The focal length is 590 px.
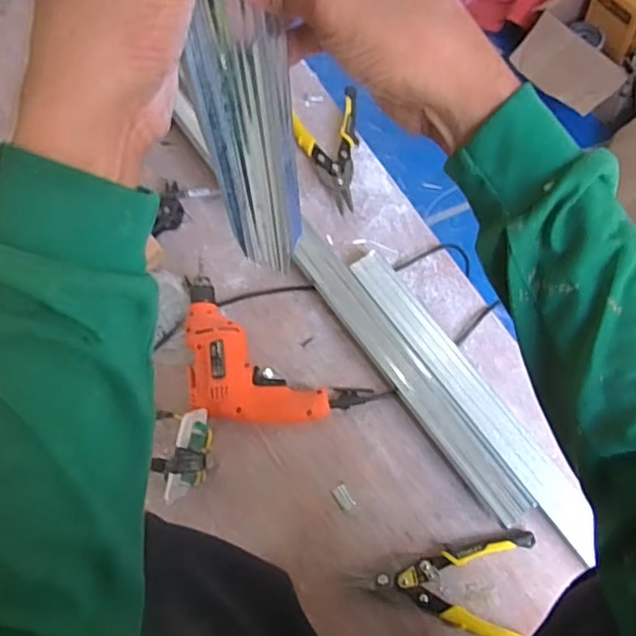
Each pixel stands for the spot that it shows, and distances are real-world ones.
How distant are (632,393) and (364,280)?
1.944 feet

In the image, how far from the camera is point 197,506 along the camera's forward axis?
78.3 centimetres

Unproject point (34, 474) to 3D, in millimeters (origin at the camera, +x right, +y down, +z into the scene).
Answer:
(-131, 77, 300)

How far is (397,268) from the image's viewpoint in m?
0.885

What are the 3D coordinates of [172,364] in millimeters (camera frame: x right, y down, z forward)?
(-192, 71, 863)

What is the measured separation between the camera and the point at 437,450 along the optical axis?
75.4 cm

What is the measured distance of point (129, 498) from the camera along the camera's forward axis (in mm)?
338

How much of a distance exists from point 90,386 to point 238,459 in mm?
521

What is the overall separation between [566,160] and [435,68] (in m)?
0.075

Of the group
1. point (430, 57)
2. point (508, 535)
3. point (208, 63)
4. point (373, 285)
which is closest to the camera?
point (430, 57)

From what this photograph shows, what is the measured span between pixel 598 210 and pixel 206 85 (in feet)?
0.764

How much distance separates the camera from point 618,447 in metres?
0.286

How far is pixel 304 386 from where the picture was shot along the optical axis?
2.693 feet

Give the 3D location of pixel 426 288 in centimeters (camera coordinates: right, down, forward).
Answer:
(16.6, -3.9, 86.7)

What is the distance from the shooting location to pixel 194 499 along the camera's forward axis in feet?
2.577

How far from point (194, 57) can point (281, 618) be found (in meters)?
0.395

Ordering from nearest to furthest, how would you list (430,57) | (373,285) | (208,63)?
(430,57) < (208,63) < (373,285)

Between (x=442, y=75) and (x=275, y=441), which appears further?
(x=275, y=441)

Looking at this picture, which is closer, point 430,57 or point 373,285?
point 430,57

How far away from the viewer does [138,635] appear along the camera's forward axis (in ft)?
1.126

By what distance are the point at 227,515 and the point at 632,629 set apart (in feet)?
1.887

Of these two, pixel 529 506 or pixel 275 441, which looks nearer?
pixel 529 506

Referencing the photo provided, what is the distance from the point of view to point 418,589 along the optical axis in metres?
0.667
